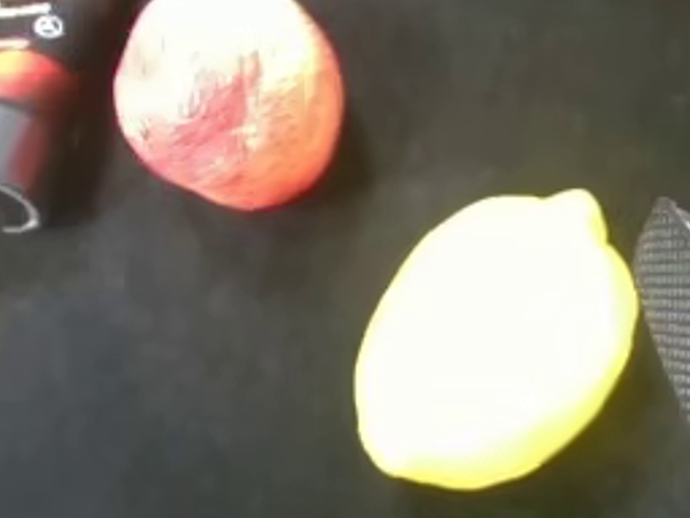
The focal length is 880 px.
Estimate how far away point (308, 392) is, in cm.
27.9
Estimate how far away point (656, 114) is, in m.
0.262
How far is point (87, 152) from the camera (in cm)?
32.2
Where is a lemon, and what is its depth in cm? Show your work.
Pixel: (502, 338)
Opposite edges: (434, 227), (545, 461)
Apparent size = √((545 - 434)² + (461 - 227)²) = 259 px
True size ≈ 6.5 cm
Distance from the camera = focal length × true size / apparent size = 880 × 6.5 / 259 = 22.1 cm
